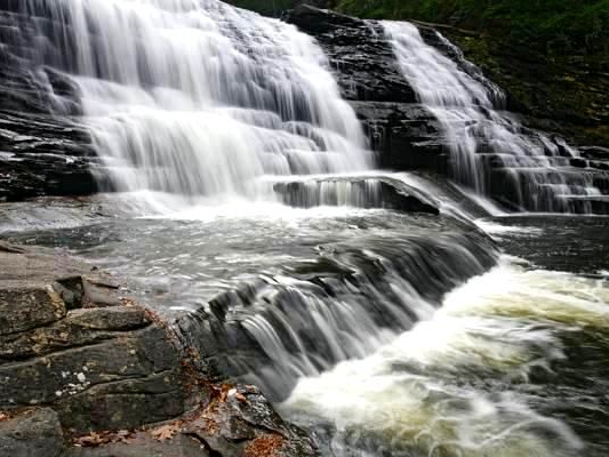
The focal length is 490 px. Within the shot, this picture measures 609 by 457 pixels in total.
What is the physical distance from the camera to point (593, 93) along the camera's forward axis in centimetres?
2052

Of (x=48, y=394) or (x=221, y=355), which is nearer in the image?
(x=48, y=394)

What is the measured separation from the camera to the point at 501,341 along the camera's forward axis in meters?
5.23

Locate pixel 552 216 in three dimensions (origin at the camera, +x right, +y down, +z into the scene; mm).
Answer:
(7148, -346, 14148)

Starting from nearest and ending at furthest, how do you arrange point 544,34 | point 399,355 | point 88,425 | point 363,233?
point 88,425, point 399,355, point 363,233, point 544,34

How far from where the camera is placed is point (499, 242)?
33.9ft

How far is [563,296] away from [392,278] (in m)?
2.46

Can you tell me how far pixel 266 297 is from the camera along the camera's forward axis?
15.8 ft

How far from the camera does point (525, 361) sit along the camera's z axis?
4732mm

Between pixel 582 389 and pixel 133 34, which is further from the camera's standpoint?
pixel 133 34

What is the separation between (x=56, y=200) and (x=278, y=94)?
30.3ft

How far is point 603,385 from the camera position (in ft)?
13.9

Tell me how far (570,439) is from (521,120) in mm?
17278

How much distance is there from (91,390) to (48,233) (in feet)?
19.0

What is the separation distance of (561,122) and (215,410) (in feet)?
64.2

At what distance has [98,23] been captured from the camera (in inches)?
567

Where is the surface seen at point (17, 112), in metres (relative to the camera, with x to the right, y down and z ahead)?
(-6.22, -2.52, 10.66)

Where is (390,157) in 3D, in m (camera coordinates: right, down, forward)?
(2.89, -2.41, 16.57)

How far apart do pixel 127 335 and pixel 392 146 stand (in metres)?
14.3

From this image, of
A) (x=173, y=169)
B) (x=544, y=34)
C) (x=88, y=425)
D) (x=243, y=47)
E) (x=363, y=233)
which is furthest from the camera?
(x=544, y=34)

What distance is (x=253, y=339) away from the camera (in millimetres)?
4161

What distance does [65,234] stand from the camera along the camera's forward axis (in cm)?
772

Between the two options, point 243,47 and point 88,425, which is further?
point 243,47
